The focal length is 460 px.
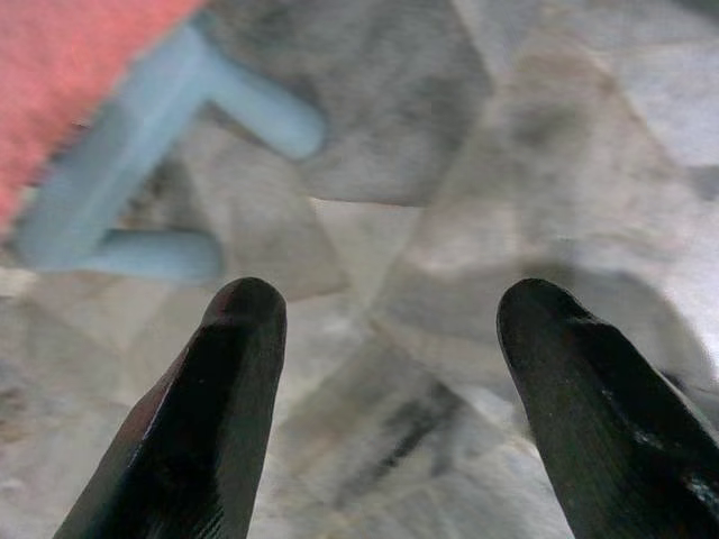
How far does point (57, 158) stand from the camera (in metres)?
0.41

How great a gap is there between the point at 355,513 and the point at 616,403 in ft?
2.38

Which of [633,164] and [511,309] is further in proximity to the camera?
[633,164]

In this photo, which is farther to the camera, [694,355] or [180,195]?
[180,195]

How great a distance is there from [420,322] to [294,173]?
29.5 cm

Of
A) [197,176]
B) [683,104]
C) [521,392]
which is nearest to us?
[521,392]

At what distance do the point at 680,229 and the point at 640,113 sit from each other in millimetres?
156

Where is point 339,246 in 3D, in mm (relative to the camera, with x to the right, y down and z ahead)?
(-37, -32, 686)

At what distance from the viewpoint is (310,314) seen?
0.70 m

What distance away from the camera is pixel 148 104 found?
0.41 m

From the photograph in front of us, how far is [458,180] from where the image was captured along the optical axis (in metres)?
0.64

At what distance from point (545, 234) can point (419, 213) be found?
0.17 metres

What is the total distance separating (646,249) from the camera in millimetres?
585

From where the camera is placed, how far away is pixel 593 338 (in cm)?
7.4

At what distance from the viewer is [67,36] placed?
36.7 cm

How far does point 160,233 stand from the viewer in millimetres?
656

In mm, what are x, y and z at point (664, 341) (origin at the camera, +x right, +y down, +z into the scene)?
(384, 95, 581)

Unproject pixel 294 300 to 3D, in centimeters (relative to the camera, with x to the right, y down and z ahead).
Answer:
(-10.8, 5.1, 71.0)

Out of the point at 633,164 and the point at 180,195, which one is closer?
the point at 633,164

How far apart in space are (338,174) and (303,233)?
0.338 ft

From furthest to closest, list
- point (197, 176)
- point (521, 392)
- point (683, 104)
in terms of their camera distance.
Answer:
point (197, 176) > point (683, 104) > point (521, 392)

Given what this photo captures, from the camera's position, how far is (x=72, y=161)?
1.364 ft

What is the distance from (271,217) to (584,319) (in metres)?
0.67
